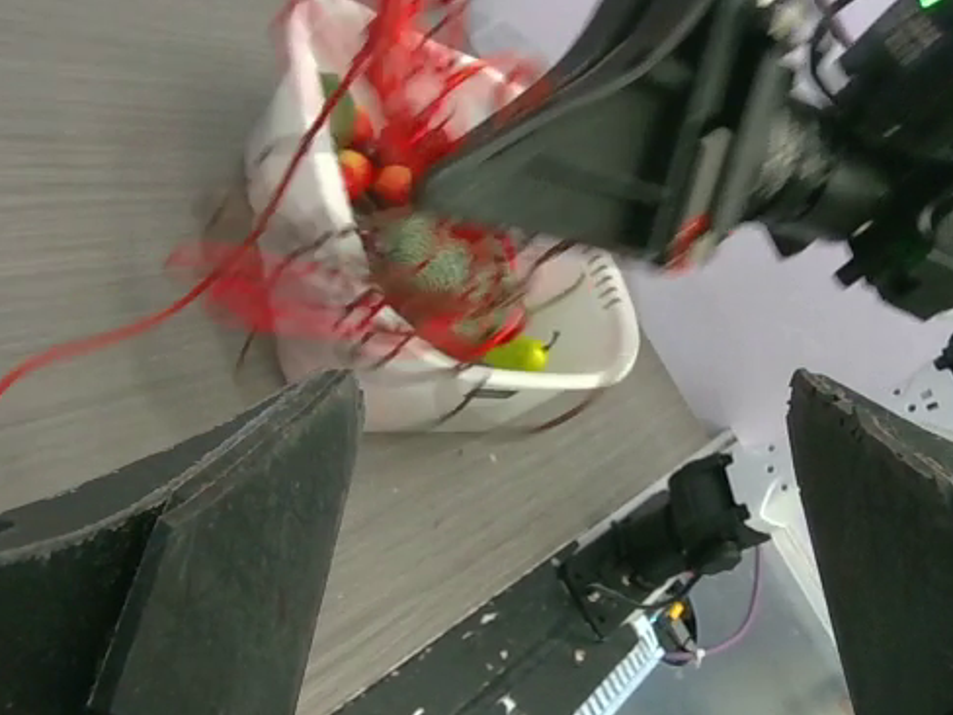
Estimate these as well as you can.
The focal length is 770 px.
Prompt: For alignment with the white basket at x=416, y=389, would you move the gripper left or right?
Response: left

Prompt: If we only count the gripper's forward direction, how far is the white basket from the fingertips? A rough figure will do. Write numbers in words.
Response: nineteen centimetres

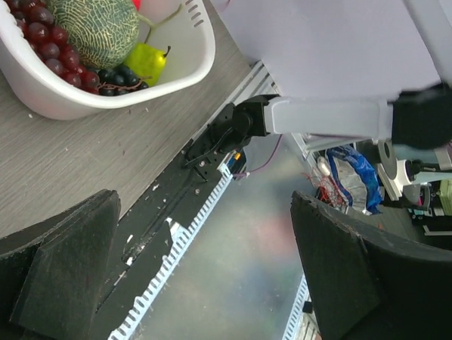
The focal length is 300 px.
Prompt: For alignment with the white basket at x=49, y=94, would you move the gripper left or right?
Response: left

Prompt: If we only count the gripper's forward direction, how far is the netted melon from the fingertips? A rough figure will do. Write numbers in words.
Response: twenty-eight centimetres

